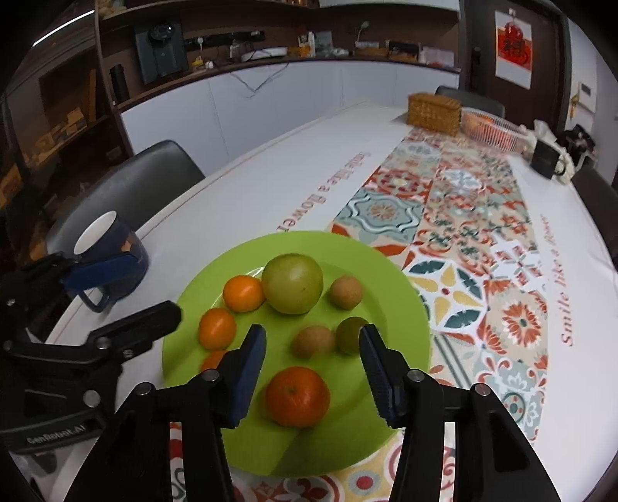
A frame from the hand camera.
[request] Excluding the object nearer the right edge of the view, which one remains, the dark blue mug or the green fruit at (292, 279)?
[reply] the dark blue mug
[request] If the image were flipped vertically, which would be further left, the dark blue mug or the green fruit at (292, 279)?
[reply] the dark blue mug
